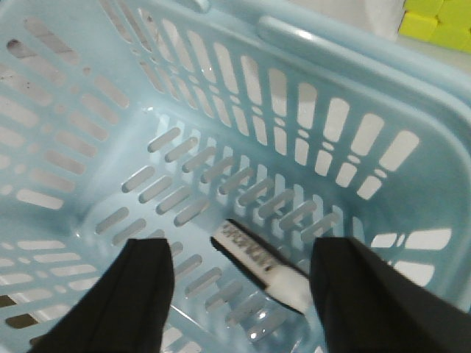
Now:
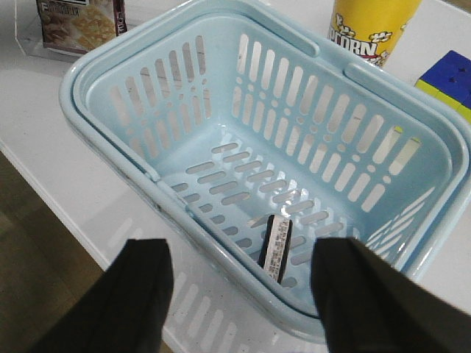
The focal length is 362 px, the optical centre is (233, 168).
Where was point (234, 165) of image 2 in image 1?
[180, 163]
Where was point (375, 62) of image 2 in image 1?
out of view
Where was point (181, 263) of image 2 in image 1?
hidden
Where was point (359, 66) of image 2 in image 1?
[278, 21]
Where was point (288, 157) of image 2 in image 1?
[245, 136]
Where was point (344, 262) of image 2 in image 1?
on the gripper
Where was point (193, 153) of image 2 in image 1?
[125, 159]
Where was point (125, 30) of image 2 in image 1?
out of view
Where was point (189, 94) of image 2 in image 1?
[73, 98]
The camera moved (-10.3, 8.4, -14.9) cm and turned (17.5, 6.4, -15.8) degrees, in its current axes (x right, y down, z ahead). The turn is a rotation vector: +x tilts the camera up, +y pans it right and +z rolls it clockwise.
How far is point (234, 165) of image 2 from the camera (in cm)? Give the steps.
Match in image 1: (180, 163)
Lens distortion: small
Without the rotation = (180, 163) rotated by (-17.5, -6.4, 15.8) degrees = (123, 255)
Disparity in x = 123 - 234 = -111 px
Pixels from centre = 123 - 233 = -110 px
Depth = (focal length * move right - pixels from centre * move ahead) / disparity = (362 * (-10.3) - (-110) * (-14.9)) / (-111) = (-3728.6 - 1639) / (-111) = -5367.6 / (-111) = 48.4 cm
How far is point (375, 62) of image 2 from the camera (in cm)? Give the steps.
Match in image 1: out of view, so can't triangulate
Estimated depth ≈ 52.2 cm
